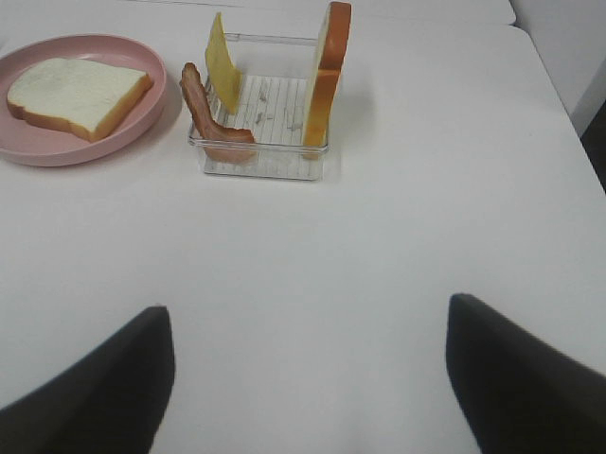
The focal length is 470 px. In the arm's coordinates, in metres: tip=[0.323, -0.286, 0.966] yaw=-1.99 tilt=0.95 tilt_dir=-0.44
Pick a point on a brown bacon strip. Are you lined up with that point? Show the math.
Brown bacon strip: at (194, 94)
Where the gripper would land, going straight down: (283, 453)
Error right in the image ~ -0.089 m
Error up in the image ~ 0.293 m
Image right, in the arm's axes = (cos(yaw), sin(yaw)) = (cos(-1.99), sin(-1.99)) = (-0.407, -0.913)
Image up, in the arm's axes = (-sin(yaw), cos(yaw)) = (0.913, -0.407)
Move = error right * image right + error up * image up = -0.089 * (-0.407, -0.913) + 0.293 * (0.913, -0.407) = (0.304, -0.038) m
Target = tip + move = (0.323, -0.286) + (0.304, -0.038) = (0.627, -0.324) m
Distance to move = sqrt(0.304**2 + (-0.038)**2) = 0.306 m
Lined up (within 0.02 m)? 0.306 >= 0.02, so no
